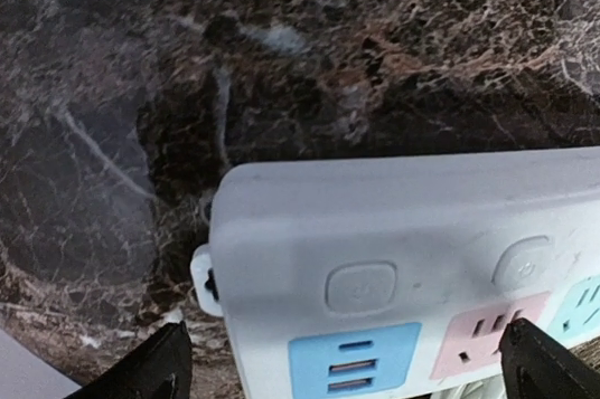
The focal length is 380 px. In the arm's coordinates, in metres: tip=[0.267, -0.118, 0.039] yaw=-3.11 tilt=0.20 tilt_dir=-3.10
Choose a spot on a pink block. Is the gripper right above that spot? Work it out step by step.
Pink block: at (469, 348)
Spot straight below the gripper: (351, 348)
Error right in the picture ≈ 0.035 m
Error up in the picture ≈ -0.008 m
Picture right, in the arm's axes = (cos(yaw), sin(yaw)) = (cos(-3.11), sin(-3.11)) = (-1.000, -0.032)
Picture up, in the arm's axes = (-sin(yaw), cos(yaw)) = (0.032, -1.000)
Move = error right × picture right + error up × picture up = 0.035 × (-1.000, -0.032) + (-0.008) × (0.032, -1.000) = (-0.035, 0.007) m
Goal = tip + move = (0.267, -0.118) + (-0.035, 0.007) = (0.232, -0.111) m
Length of the move = √((-0.035)² + 0.007²) = 0.036 m
Lined up (within 0.02 m)? 0.036 ≥ 0.02, so no
